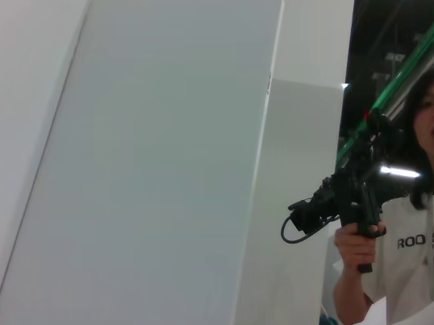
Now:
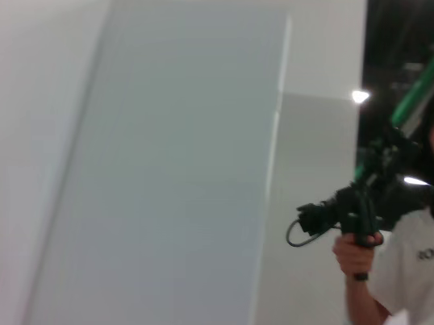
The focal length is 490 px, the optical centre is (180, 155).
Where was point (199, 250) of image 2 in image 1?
[189, 237]
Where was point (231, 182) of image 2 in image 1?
[222, 168]
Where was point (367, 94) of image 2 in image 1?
[350, 84]
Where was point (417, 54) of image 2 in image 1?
[400, 45]
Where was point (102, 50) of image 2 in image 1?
[89, 27]
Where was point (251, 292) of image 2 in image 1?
[242, 281]
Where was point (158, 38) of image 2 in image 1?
[148, 16]
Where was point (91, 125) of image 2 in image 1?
[77, 105]
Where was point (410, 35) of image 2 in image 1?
[394, 25]
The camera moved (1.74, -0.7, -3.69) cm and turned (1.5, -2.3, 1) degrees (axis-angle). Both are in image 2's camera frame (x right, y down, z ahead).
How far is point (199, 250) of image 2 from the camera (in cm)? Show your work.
Same point in image 1: (189, 237)
Lens distortion: small
With the camera's turn undone = (189, 237) rotated by (-1.5, 2.3, -1) degrees = (210, 250)
Parallax in x = 210 - 199 = 11 px
Pixels from centre = 210 - 180 = 30 px
Depth = (focal length * move right - pixels from centre * move ahead) / parallax = (490 * 1.74 - 30 * (-3.69)) / 11 = (852.6 - (-110.7)) / 11 = 963.3 / 11 = 87.6 cm
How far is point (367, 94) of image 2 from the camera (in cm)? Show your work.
Same point in image 1: (350, 84)
Lens distortion: small
With the camera's turn undone = (350, 84) rotated by (-1.5, 2.3, -1) degrees = (371, 93)
Parallax in x = 371 - 367 = 4 px, too small to triangulate
Depth by eye: about 470.7 cm
